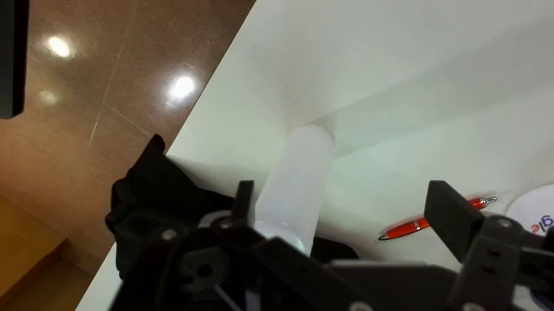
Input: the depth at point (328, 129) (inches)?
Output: 13.8 inches.
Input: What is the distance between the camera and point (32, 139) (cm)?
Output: 169.9 centimeters or so.
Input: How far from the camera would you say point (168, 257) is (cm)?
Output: About 9.6 centimeters from the camera.
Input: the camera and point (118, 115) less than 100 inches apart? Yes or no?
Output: Yes
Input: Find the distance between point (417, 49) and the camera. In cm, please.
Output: The camera is 28.1 centimeters from point (417, 49).
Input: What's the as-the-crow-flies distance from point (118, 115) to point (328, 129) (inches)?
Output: 53.7 inches or so.
